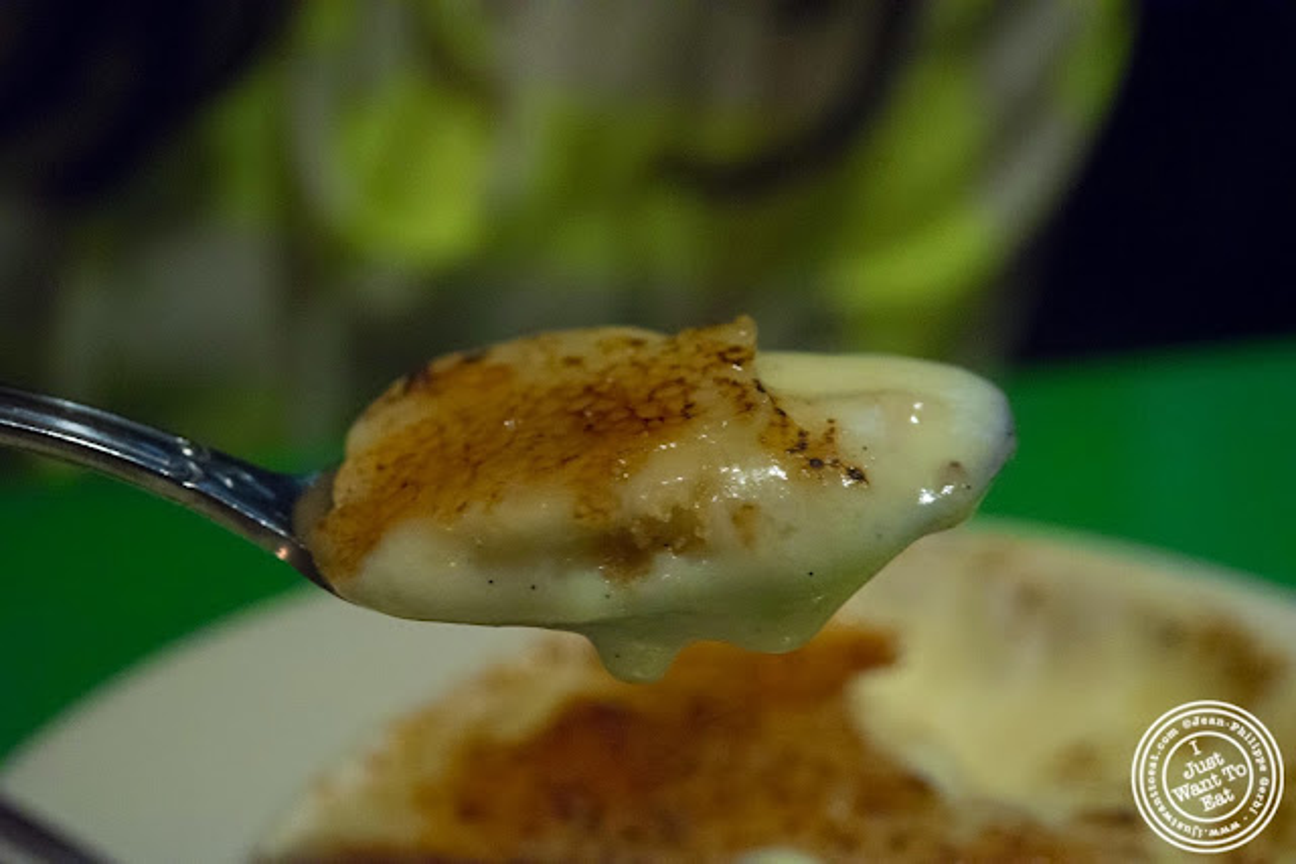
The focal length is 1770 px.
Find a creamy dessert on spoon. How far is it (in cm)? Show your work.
Pixel: (651, 488)
Edge pixels: (298, 525), (1009, 452)
Apparent size = sqrt((1009 - 298)^2 + (525 - 452)^2) = 715 px
Real size: about 5.0 cm
Depth = focal length * real size / apparent size = 1770 * 5.0 / 715 = 12.4 cm
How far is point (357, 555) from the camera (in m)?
0.12
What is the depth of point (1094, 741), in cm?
16.5
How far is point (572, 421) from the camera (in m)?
0.13
